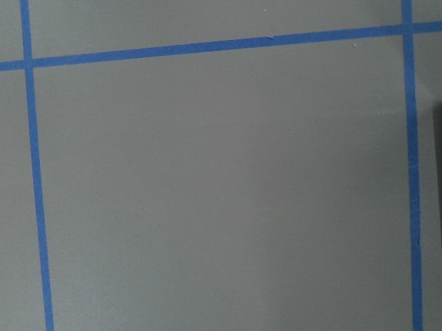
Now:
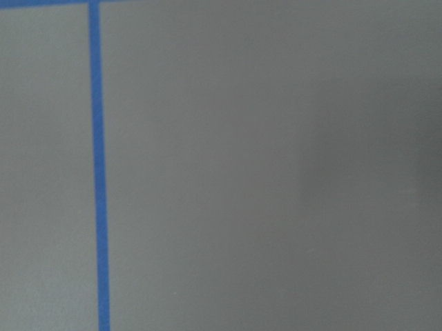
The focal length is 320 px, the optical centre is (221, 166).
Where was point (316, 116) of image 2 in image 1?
[207, 144]
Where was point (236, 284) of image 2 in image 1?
[151, 273]
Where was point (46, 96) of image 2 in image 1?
[4, 131]
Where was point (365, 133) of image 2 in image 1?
[244, 157]
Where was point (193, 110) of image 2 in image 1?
[114, 141]
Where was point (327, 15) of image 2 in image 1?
[213, 65]
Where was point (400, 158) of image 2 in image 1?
[271, 176]
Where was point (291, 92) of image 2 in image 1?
[188, 126]
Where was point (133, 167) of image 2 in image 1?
[71, 185]
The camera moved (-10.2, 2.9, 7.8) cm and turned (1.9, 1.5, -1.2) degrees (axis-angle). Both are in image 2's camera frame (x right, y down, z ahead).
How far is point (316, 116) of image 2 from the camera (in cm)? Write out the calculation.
Match in image 1: (207, 144)
Lens distortion: small
With the camera's turn undone = (207, 144) rotated by (-1.9, -1.5, 1.2) degrees = (199, 154)
Shift in x = 199 - 316 = -117 px
Pixels from centre = 199 - 221 = -22 px
Depth = (focal length * move right - pixels from centre * move ahead) / shift = (320 * (-10.2) - (-22) * 7.8) / (-117) = (-3264 - (-171.6)) / (-117) = -3092.4 / (-117) = 26.4 cm
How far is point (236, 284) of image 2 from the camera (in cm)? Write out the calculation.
Match in image 1: (151, 273)
Lens distortion: small
With the camera's turn undone = (151, 273) rotated by (-1.9, -1.5, 1.2) degrees = (139, 284)
Shift in x = 139 - 236 = -97 px
Pixels from centre = 139 - 221 = -82 px
Depth = (focal length * move right - pixels from centre * move ahead) / shift = (320 * (-10.2) - (-82) * 7.8) / (-97) = (-3264 - (-639.6)) / (-97) = -2624.4 / (-97) = 27.1 cm
